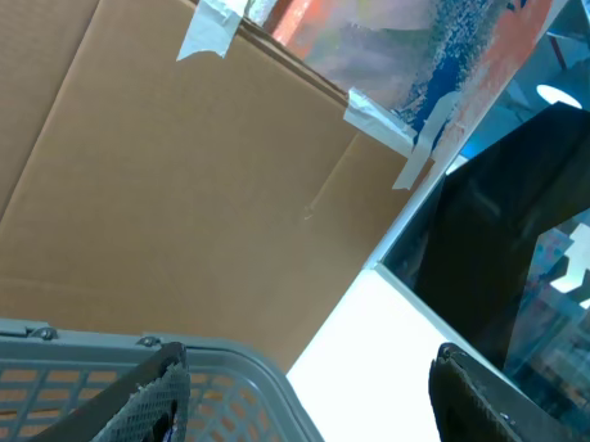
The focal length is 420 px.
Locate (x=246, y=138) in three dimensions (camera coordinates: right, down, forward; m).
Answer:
(-0.062, -0.105, 0.532)

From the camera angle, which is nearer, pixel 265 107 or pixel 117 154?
pixel 117 154

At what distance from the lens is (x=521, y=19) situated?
2.257 feet

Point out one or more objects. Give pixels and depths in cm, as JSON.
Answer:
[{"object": "grey basket", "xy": [22, 360], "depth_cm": 35.4}]

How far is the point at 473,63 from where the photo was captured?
68.4 cm

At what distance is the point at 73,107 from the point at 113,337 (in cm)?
22.7

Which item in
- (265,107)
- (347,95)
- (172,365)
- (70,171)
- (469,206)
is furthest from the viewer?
(469,206)

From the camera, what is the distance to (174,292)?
0.60m

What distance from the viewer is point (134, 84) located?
16.89 inches

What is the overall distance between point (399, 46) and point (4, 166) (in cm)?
50.2

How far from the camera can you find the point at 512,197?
0.72 metres

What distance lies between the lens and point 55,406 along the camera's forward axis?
15.46 inches

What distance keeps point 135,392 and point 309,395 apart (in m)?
0.83

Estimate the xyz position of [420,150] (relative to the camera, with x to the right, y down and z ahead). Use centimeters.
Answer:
(22.2, -12.3, 72.8)

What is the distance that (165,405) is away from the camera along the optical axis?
8.2 cm

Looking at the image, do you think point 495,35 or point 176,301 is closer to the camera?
point 176,301

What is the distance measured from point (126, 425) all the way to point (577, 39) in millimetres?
901

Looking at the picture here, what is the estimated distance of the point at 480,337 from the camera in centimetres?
69.9
